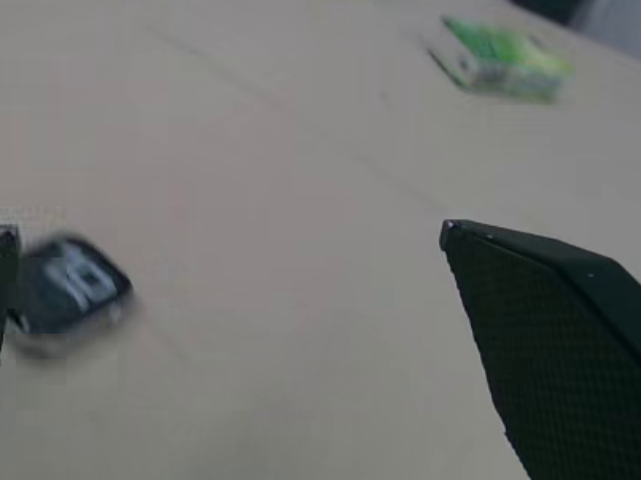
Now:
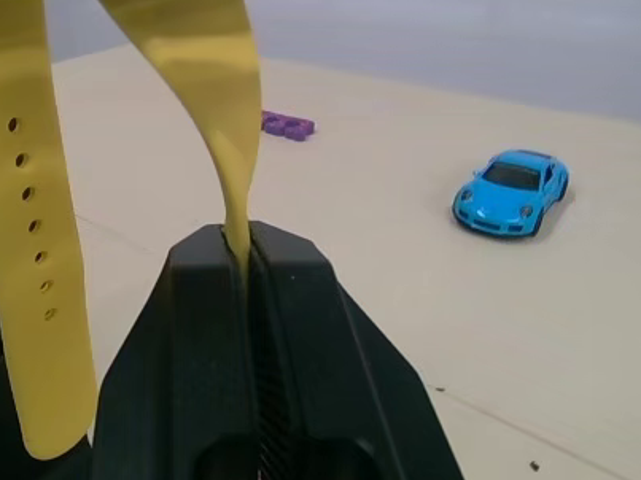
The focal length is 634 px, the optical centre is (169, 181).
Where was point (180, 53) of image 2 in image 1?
out of view
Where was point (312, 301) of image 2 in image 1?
on the gripper
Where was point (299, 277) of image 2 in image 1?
on the gripper
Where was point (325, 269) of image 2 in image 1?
on the gripper
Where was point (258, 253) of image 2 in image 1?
on the gripper
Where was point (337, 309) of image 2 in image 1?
on the gripper
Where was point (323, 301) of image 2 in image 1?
on the gripper
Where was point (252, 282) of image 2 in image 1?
on the gripper
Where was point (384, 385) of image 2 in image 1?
on the gripper
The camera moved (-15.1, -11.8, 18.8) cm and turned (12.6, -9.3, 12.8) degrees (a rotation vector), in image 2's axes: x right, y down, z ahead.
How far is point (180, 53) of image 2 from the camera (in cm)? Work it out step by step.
Match in image 1: out of view, so can't triangulate
Depth ≈ 7.3 cm
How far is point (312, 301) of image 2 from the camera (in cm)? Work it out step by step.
Match in image 1: it moves with the camera, so can't triangulate
Depth ≈ 7.1 cm
